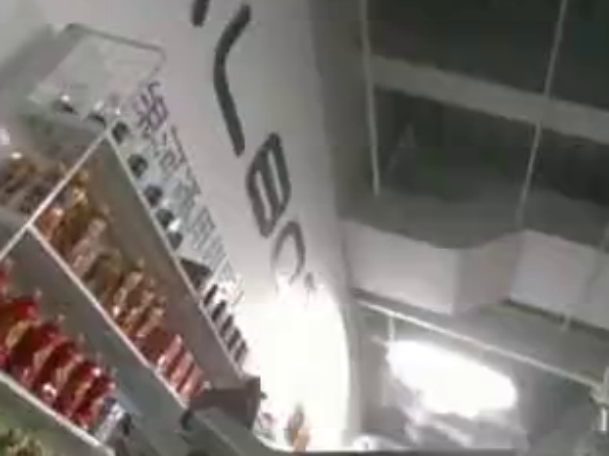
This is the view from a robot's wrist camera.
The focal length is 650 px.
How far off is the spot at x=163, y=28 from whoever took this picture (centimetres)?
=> 248.0 cm
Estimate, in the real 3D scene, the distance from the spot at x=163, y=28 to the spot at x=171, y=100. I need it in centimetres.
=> 30.7 cm
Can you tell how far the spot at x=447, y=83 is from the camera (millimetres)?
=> 4161 mm
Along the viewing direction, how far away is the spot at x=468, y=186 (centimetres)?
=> 530.0 cm
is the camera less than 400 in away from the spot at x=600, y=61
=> yes
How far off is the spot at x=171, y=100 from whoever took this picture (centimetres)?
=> 268.3 cm
